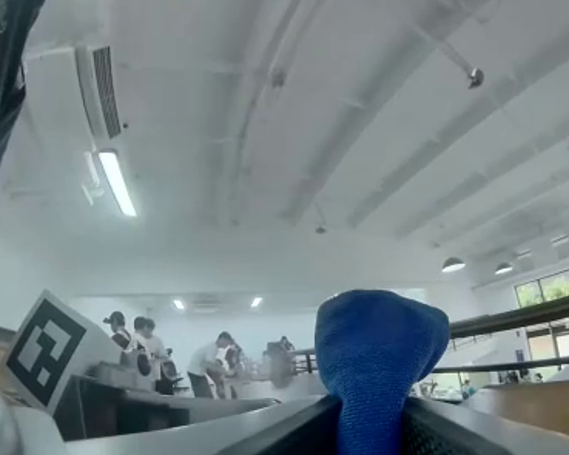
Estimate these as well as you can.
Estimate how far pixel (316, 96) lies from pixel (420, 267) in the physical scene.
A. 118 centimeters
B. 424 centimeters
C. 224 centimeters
B.
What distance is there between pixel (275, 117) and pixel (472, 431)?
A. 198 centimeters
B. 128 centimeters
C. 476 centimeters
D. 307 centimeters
D.
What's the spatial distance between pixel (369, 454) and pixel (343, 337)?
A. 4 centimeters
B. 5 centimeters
B.
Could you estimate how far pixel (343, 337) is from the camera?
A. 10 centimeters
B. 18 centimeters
A.
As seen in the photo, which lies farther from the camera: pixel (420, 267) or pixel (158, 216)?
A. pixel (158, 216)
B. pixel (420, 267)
B.
